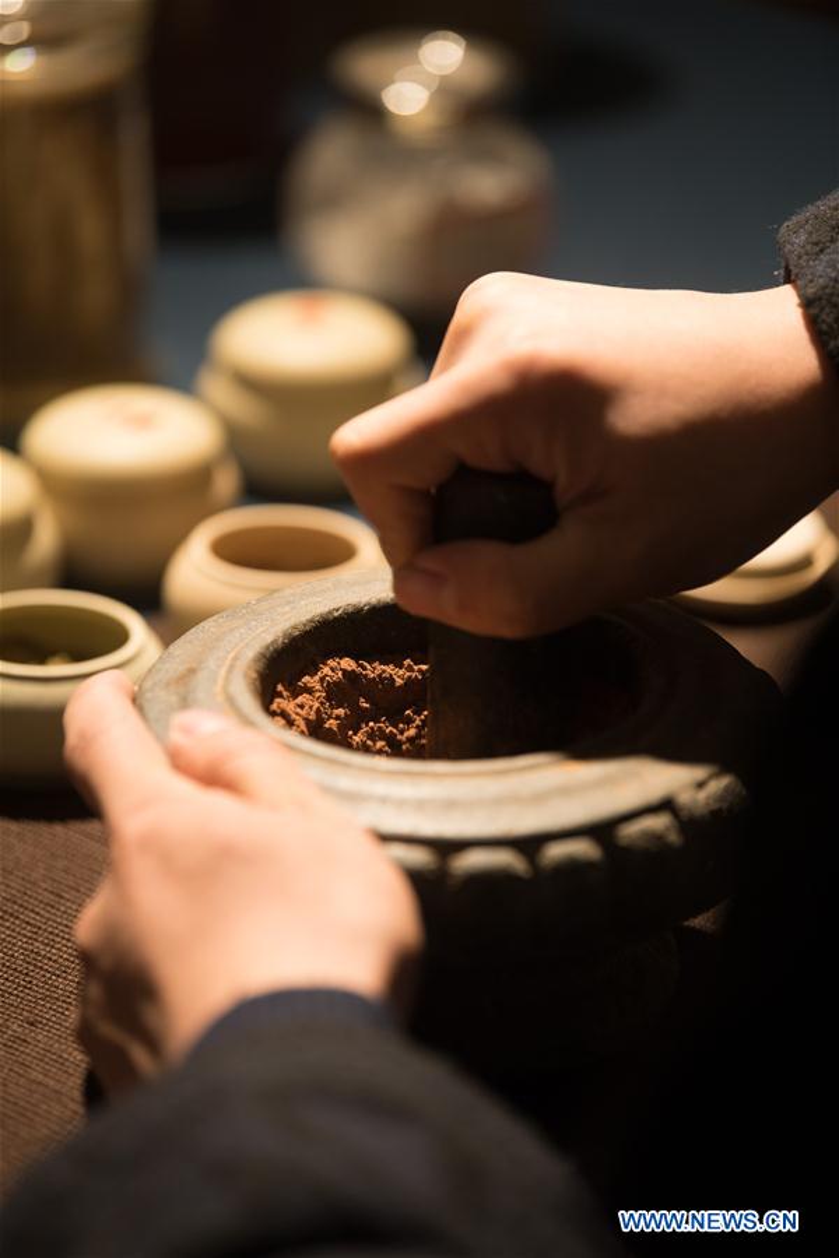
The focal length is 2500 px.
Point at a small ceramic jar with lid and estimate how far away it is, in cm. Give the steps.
Pixel: (302, 382)
Edge pixels: (235, 452), (375, 304)
Apparent size = sqrt((375 - 235)^2 + (452 - 304)^2) = 204 px
True size: about 7.5 cm
Distance = focal length * true size / apparent size = 2500 * 7.5 / 204 = 91.9 cm
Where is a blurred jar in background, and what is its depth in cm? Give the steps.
Pixel: (420, 174)
Edge pixels: (392, 302), (448, 31)
Apparent size = sqrt((448 - 392)^2 + (302 - 31)^2) = 277 px
True size: about 11.7 cm
Distance = focal length * true size / apparent size = 2500 * 11.7 / 277 = 105.6 cm
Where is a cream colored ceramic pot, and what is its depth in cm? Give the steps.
Pixel: (262, 557)
Edge pixels: (164, 584), (371, 529)
Apparent size = sqrt((371 - 164)^2 + (584 - 529)^2) = 214 px
True size: about 6.6 cm
Distance = focal length * true size / apparent size = 2500 * 6.6 / 214 = 77.1 cm
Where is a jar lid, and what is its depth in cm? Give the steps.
Pixel: (122, 435)
Edge pixels: (21, 439), (223, 432)
Apparent size = sqrt((223 - 21)^2 + (439 - 432)^2) = 202 px
True size: about 6.8 cm
Distance = focal length * true size / apparent size = 2500 * 6.8 / 202 = 84.2 cm
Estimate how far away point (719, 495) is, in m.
0.589
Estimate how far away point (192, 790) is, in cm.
54.6
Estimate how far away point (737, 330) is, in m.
0.592
